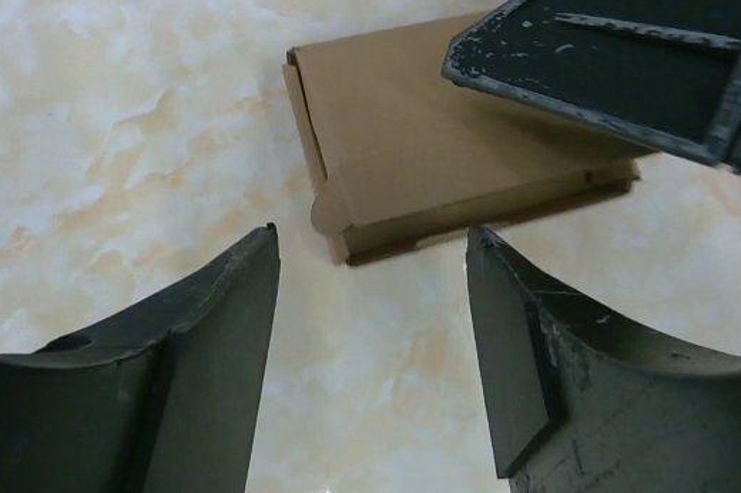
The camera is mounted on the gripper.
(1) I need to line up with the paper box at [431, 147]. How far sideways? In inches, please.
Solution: It comes to 0.7 inches right.
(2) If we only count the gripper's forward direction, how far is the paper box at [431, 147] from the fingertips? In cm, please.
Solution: Around 2.6 centimetres forward.
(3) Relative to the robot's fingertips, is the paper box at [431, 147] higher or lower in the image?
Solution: In the image, the paper box at [431, 147] appears higher than the robot's fingertips.
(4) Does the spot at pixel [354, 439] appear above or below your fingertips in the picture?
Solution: The spot at pixel [354, 439] appears below the fingertips in the picture.
